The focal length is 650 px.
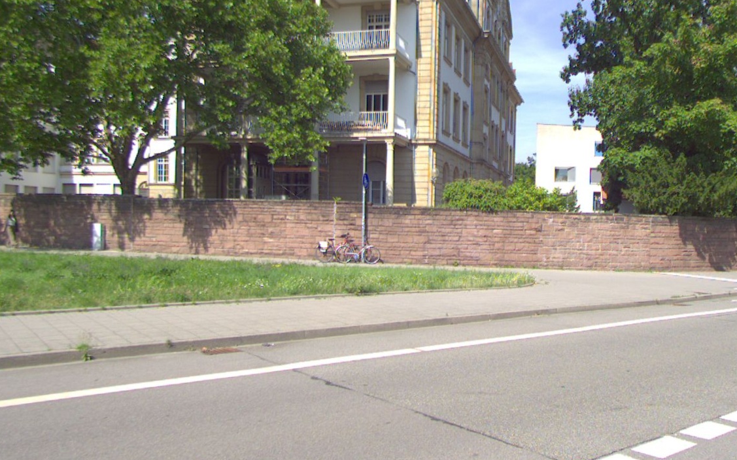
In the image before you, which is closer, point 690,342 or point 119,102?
point 690,342

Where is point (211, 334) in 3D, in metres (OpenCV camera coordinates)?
(-2.14, 1.39, 9.12)

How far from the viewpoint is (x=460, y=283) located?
15902 millimetres

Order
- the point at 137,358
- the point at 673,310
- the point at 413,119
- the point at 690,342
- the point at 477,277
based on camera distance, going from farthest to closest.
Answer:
the point at 413,119 > the point at 477,277 > the point at 673,310 > the point at 690,342 > the point at 137,358

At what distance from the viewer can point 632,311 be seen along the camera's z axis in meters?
13.5

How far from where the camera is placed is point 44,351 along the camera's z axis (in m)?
7.82

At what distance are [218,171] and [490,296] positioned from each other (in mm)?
30763

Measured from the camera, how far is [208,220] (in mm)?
27161

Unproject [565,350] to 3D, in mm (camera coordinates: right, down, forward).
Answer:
(2690, 1580, 8647)

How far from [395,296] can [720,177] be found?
741 inches

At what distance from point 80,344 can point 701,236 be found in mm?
26081

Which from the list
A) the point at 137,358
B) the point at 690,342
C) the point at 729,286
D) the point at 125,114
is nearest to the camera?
the point at 137,358

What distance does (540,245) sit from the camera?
2517 cm

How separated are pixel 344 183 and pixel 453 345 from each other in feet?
100

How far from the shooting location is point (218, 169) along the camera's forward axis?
4211 centimetres

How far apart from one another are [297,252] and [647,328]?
55.7ft

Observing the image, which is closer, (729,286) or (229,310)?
(229,310)

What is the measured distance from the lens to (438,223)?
2508cm

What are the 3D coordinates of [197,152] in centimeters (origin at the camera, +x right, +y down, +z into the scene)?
(-1082, -473, 4238)

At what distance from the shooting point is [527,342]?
9.22 m

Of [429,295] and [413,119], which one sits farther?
[413,119]

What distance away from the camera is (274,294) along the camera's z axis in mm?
12841

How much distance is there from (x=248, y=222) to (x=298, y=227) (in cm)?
215
